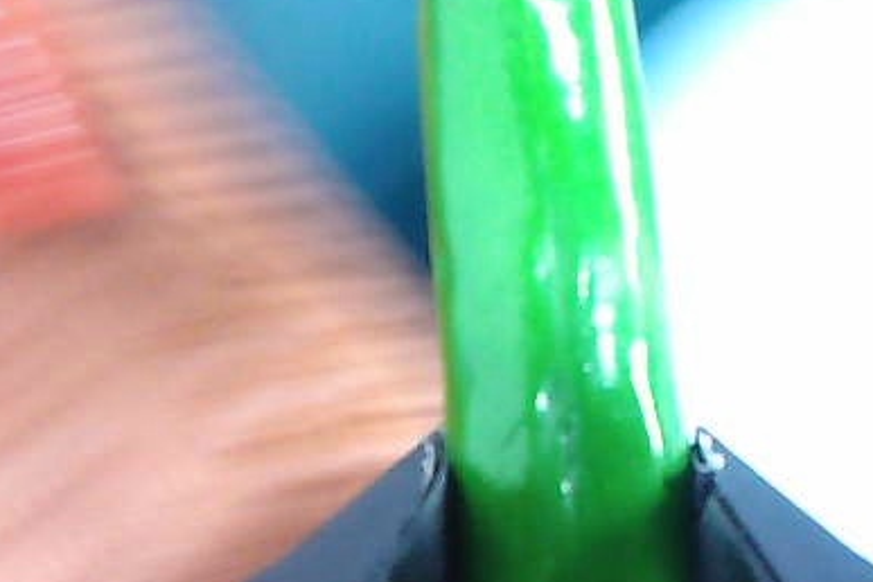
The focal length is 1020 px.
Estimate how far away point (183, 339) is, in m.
0.31
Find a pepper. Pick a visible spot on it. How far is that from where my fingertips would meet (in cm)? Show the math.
Where the fingertips would meet: pixel (571, 463), depth ≈ 13.3 cm
Pepper: pixel (567, 436), depth ≈ 10.9 cm
Forward = object depth − fingertip depth = 10.9 − 13.3 = -2.4 cm
Right of the fingertips ≈ 0.0 cm
Down from the fingertips ≈ -0.8 cm
Distance = √(forward² + right² + down²) = √((-2.4)² + 0.0² + (-0.8)²) = 2.5 cm
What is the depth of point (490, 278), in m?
0.11
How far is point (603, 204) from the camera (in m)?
0.11
